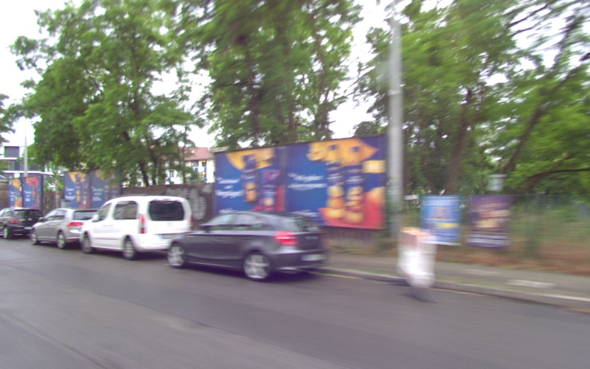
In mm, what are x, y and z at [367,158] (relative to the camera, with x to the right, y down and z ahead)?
(2017, -698, 11597)

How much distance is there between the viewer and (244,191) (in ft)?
48.7

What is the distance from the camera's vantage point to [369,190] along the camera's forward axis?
11514mm

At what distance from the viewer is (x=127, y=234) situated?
11.3 meters

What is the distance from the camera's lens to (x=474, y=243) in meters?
11.5

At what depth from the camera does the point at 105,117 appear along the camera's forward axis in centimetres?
1752

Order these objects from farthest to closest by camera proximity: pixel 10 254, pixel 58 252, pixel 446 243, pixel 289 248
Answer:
pixel 10 254
pixel 58 252
pixel 446 243
pixel 289 248

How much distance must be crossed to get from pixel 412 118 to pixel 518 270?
44.0 ft

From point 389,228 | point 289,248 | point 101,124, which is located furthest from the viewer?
point 101,124

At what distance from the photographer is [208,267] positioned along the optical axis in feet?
29.3

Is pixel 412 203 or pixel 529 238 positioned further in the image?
pixel 412 203

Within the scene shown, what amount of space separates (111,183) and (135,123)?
136 inches

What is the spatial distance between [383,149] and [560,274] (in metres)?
4.95

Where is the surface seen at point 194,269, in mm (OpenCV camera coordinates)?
(-2268, 1863, 9242)

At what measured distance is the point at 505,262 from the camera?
30.4 ft

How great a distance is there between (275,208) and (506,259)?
23.4 feet

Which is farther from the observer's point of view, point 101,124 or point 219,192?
point 101,124

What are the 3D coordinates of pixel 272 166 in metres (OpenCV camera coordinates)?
(-0.76, -0.58, 13.94)

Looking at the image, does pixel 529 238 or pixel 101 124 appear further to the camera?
pixel 101 124

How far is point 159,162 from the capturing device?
2227cm

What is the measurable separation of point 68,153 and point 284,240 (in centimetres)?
1680

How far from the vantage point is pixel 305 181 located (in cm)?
1303

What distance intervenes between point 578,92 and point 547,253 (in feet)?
33.2
